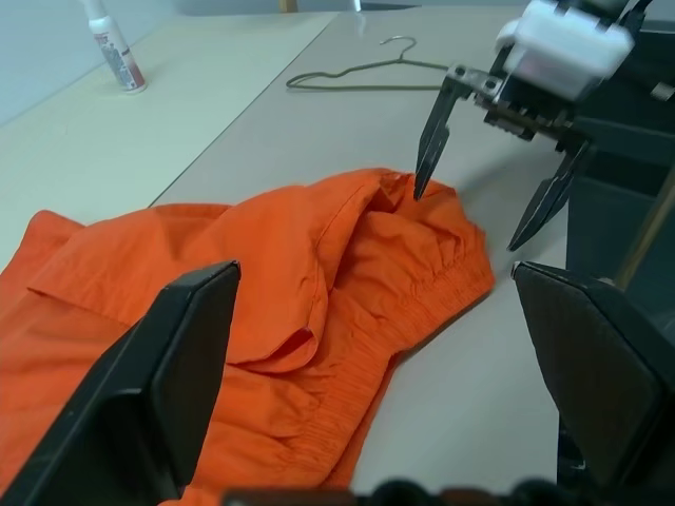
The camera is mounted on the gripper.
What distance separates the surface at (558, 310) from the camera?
8.5 centimeters
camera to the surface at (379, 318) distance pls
26.4 centimeters
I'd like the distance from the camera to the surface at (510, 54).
20.5 centimeters
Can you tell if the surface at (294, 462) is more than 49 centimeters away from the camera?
no
